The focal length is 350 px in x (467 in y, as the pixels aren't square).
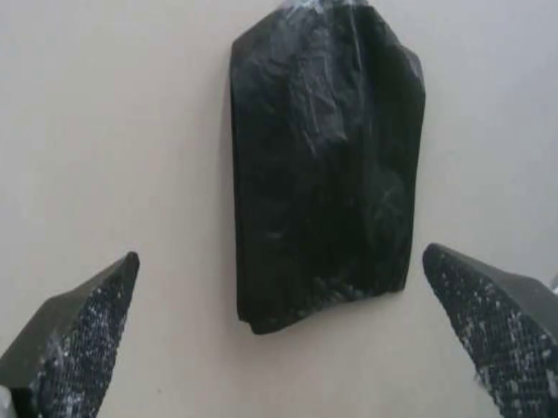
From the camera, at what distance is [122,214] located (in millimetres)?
441

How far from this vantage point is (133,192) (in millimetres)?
443

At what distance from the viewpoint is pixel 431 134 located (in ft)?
1.922

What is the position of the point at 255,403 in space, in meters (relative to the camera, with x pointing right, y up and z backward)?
(-0.037, -0.228, -0.540)

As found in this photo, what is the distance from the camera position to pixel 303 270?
49.9 centimetres

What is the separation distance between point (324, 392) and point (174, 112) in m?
0.403

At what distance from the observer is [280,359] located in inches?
21.48

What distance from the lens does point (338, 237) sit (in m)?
0.518

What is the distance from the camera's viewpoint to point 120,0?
414 millimetres

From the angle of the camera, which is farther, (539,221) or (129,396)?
(539,221)

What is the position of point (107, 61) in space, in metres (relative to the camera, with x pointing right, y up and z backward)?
(-0.207, 0.134, -0.416)

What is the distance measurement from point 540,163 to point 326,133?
0.433 m

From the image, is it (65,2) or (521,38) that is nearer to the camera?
(65,2)

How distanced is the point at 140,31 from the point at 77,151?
0.134m

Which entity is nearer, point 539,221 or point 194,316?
point 194,316

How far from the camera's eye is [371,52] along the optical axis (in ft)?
1.713

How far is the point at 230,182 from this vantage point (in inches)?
19.19

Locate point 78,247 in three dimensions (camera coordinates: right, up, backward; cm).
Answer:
(-25.4, -3.6, -42.7)

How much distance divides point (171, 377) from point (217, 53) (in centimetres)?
34.3

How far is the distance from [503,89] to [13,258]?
754 mm

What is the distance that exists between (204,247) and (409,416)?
1.449ft
